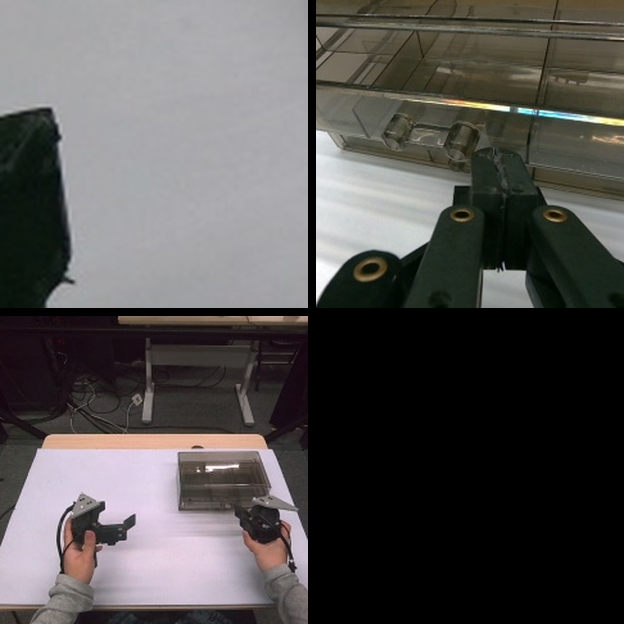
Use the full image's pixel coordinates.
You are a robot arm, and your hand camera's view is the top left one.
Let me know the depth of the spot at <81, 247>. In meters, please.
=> 0.222 m
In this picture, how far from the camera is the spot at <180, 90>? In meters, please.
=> 0.273 m
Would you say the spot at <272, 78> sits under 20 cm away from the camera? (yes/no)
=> no
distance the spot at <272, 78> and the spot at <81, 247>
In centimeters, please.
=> 11.0 cm
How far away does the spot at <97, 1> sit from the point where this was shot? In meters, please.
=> 0.308 m
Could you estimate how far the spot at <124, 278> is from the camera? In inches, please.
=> 8.5 in
